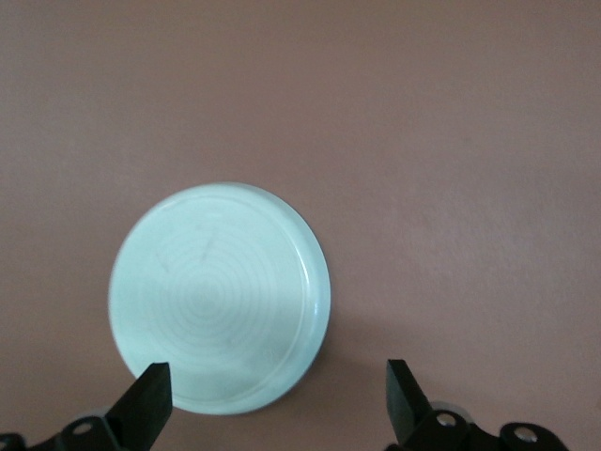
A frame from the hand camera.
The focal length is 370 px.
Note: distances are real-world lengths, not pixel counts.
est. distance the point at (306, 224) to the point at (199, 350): 12.4cm
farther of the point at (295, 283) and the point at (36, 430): The point at (36, 430)
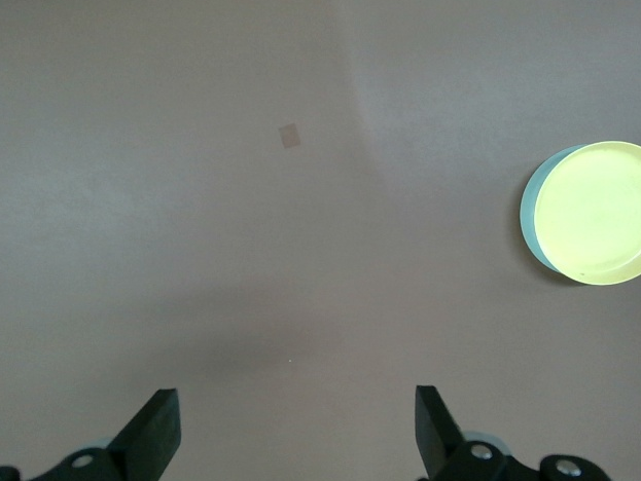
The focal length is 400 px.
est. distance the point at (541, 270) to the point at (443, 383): 21.2cm
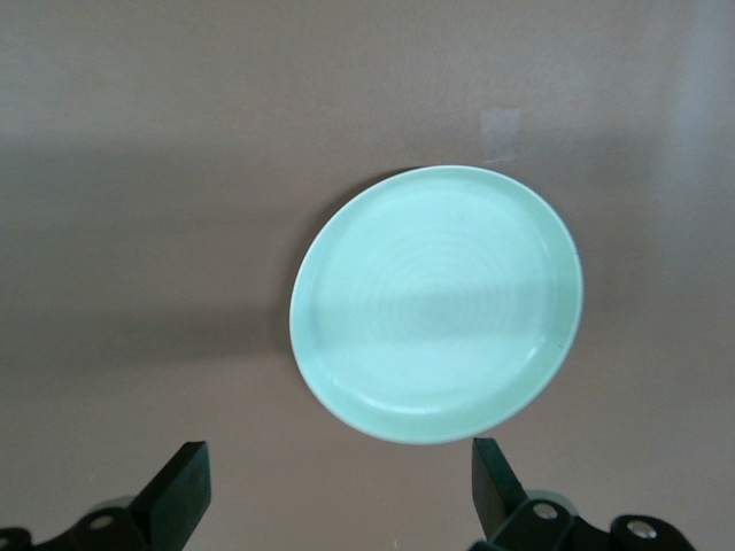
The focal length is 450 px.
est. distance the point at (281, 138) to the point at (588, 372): 26.8cm
